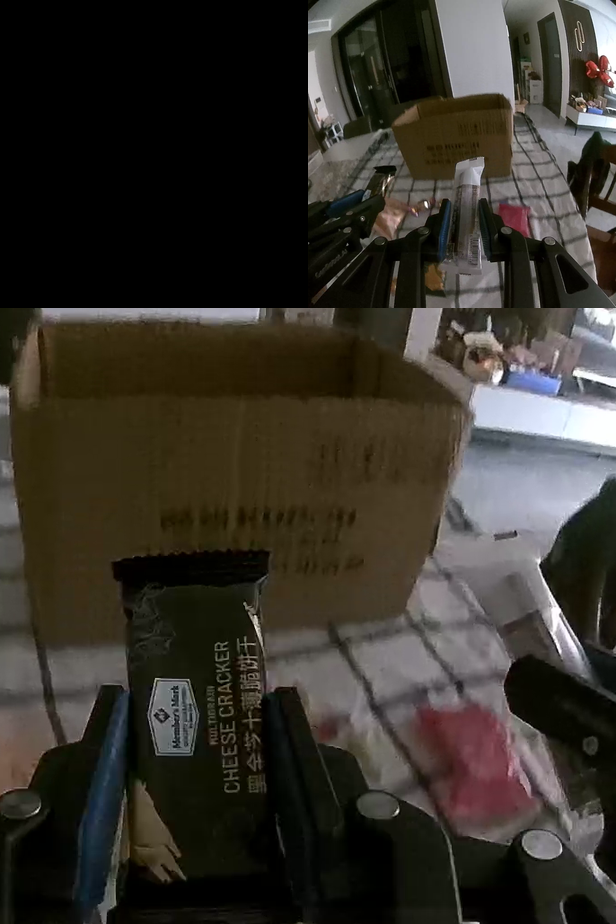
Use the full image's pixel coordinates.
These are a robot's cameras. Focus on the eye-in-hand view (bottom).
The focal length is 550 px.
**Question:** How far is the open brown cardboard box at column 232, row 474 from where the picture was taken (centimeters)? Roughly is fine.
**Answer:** 25 centimeters

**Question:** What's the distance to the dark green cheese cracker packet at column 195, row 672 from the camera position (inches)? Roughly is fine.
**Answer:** 5 inches

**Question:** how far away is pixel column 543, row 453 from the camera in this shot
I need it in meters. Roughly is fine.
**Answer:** 2.63 meters

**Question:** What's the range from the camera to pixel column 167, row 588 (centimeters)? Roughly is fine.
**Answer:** 13 centimeters

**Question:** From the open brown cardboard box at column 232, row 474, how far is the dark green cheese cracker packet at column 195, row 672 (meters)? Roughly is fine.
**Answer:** 0.15 meters

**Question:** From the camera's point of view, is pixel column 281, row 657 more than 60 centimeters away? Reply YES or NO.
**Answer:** NO

